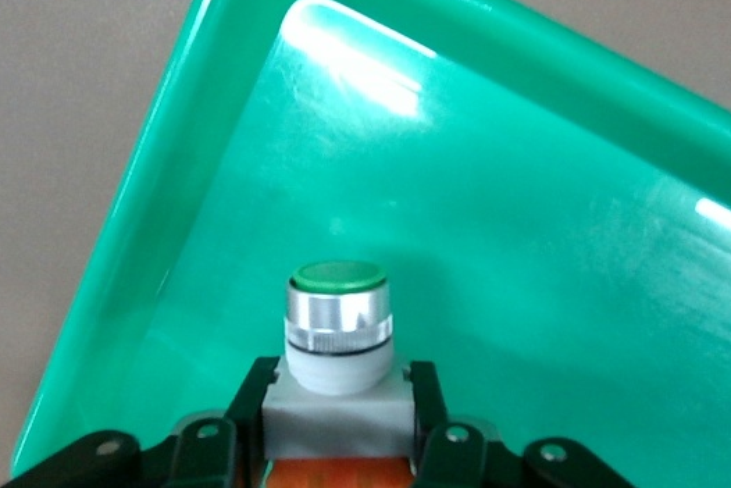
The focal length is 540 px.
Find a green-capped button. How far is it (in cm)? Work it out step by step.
Location: (323, 277)
Opposite edges: (292, 278), (385, 278)
Span in pixels = 385 - 292 = 93 px
Real span: about 2.4 cm
Distance from the camera = focal length * real span / span in pixels = 540 * 2.4 / 93 = 13.9 cm
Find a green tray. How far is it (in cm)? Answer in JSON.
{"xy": [594, 242], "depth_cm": 18.5}
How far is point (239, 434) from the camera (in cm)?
12.2
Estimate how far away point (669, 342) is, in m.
0.187
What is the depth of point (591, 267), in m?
0.187
